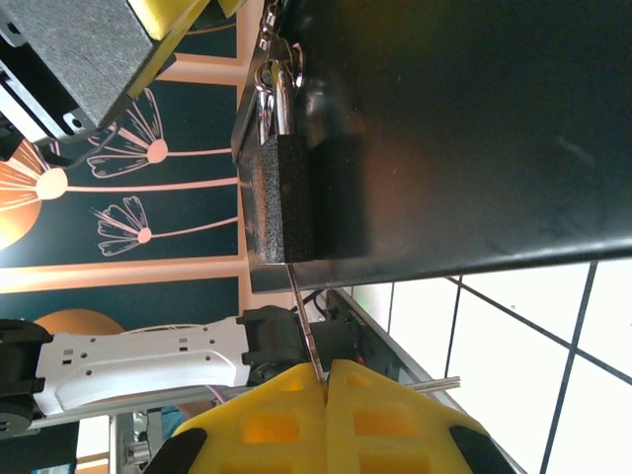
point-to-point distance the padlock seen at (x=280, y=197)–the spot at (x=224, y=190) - 62 centimetres
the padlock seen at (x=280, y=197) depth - 11 centimetres
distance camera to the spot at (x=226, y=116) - 67 centimetres
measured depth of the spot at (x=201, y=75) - 64 centimetres
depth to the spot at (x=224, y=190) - 71 centimetres
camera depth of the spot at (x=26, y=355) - 36 centimetres
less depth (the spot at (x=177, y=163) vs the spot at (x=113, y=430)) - The spot at (x=177, y=163)
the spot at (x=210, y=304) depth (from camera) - 76 centimetres
